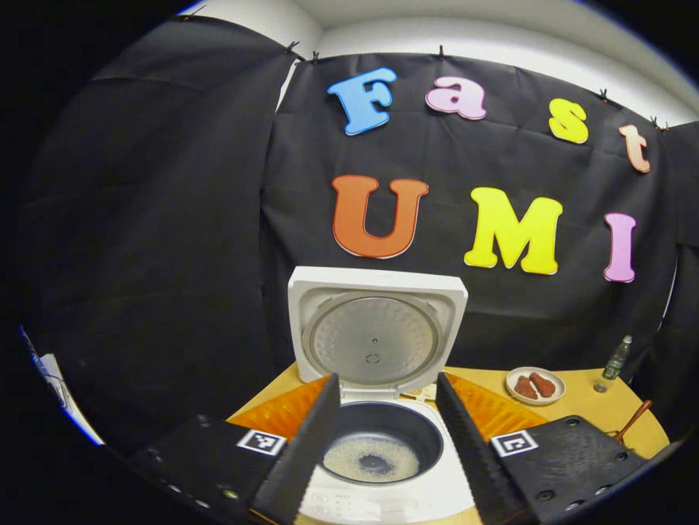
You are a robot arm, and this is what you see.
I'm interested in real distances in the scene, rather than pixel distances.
distance from the point at column 386, row 323 to the point at column 370, row 301 is roughly 4.3 centimeters
The distance from the point at column 355, row 448 to the point at column 465, row 270 is 63.0 centimeters.
For the point at column 465, row 270 versus the point at column 468, row 434, the deeper object is the point at column 465, row 270.
Relative to the camera, the point at column 386, row 323 sits at a depth of 29.7 centimeters.
The range from the camera to the point at column 370, row 301 is 28.1 centimeters.
A string stretched from the point at column 547, row 122 to the point at column 468, row 434 would measure 98.0 centimeters.
